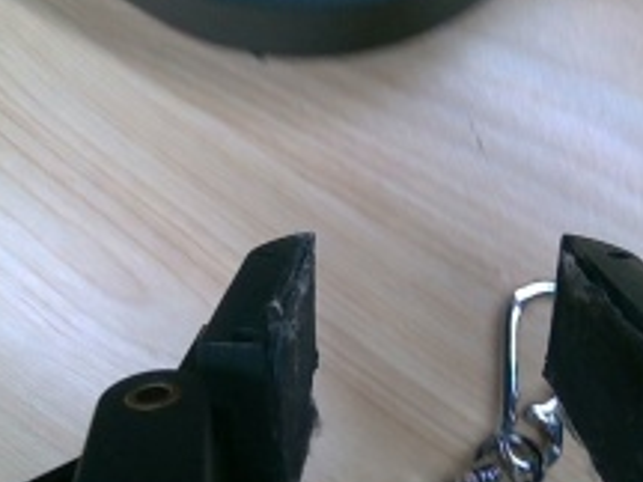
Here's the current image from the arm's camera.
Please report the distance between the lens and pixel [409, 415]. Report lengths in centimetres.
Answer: 15.7 cm.
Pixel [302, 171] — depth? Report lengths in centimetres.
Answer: 16.5 cm.
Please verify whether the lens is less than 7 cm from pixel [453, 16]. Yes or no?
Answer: No.
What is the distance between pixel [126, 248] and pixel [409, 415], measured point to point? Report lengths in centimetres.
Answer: 8.2 cm.
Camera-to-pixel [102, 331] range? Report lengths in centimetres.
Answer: 16.6 cm.
